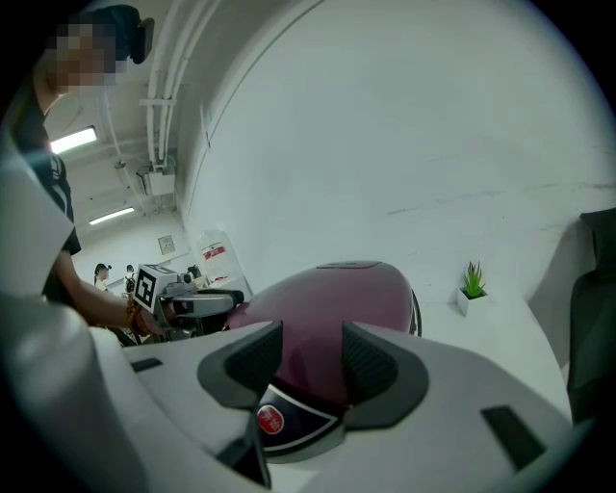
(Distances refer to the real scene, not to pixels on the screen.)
How far from point [278, 334] is point [216, 231]? Roughly is fine. Say it as you would aloud.
Answer: One hundred forty-four centimetres
what depth is point [276, 195] at
Roughly is fine. Say it as you would aloud.
Answer: Sixty-seven centimetres
Between point [269, 119] and point [276, 195], what's the distance? Roughly is fine. Say it as you would aloud.
Answer: Thirty-nine centimetres
how far point [425, 163] from point [276, 250]
Roughly is fine. Say it as you would aloud.
Answer: Seventy-four centimetres
Is point [425, 163] more remote from the camera than point [269, 119]? (yes/no)
Answer: No
In this image, is point [208, 242] over 200 centimetres away from the camera? (yes/no)
Answer: No
